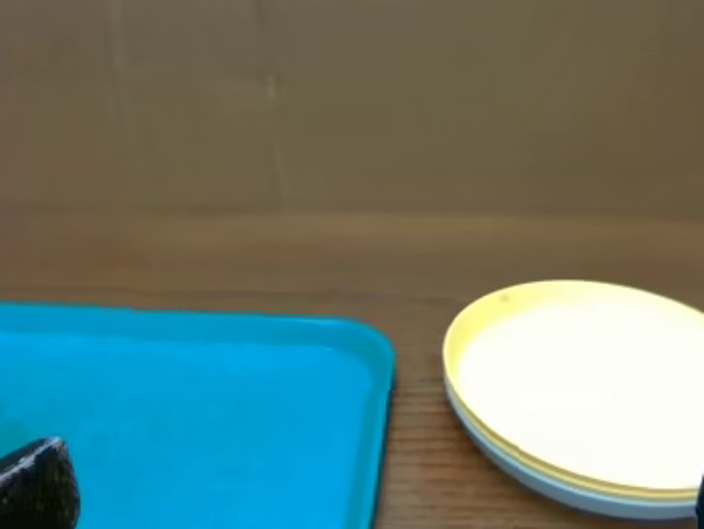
range to the tray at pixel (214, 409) (centimetres) = 38.0
L/R of the tray w.r.t. gripper = left
